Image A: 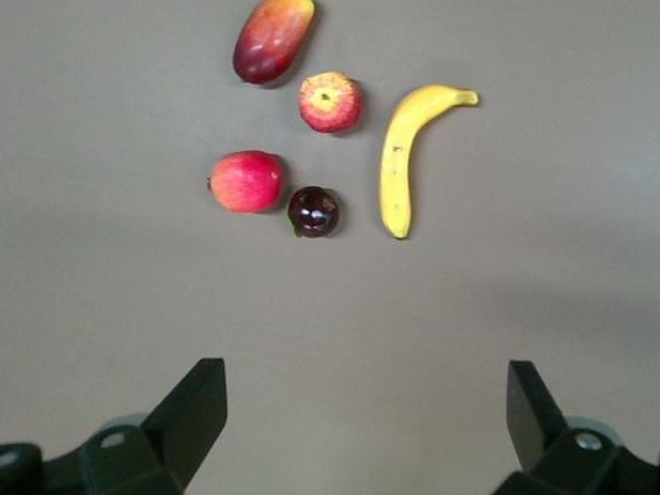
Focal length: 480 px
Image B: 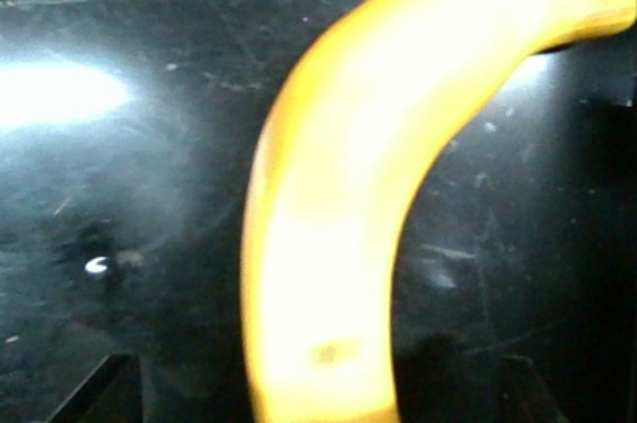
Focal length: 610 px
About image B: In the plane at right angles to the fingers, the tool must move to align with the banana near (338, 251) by 0.6cm right and 4.7cm up.
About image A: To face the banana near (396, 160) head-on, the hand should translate 1.0cm right and 7.9cm up.
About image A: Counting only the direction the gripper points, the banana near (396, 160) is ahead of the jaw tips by 38.8cm.
